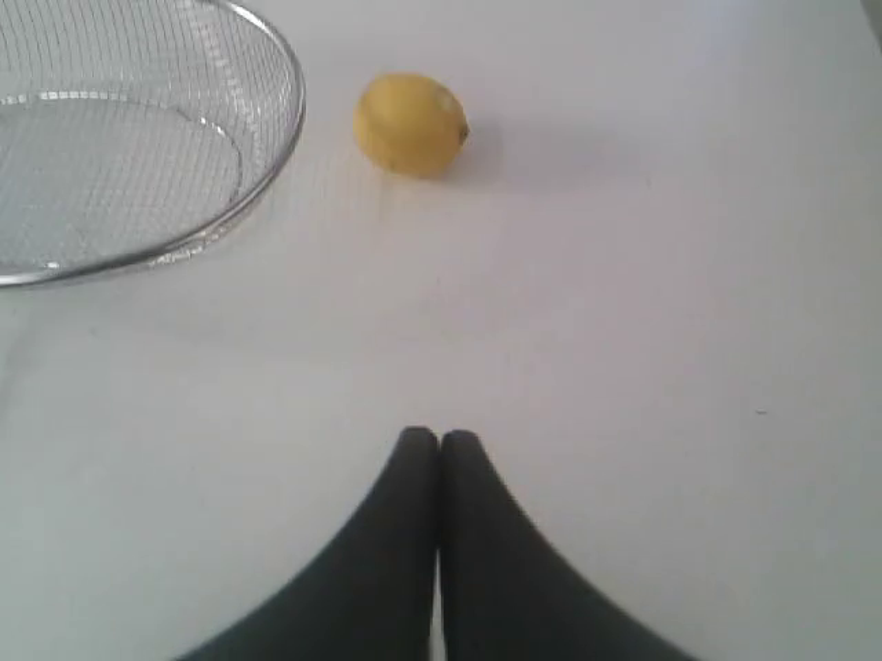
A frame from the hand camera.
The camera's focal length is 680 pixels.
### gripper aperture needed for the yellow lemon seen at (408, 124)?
6.6 centimeters

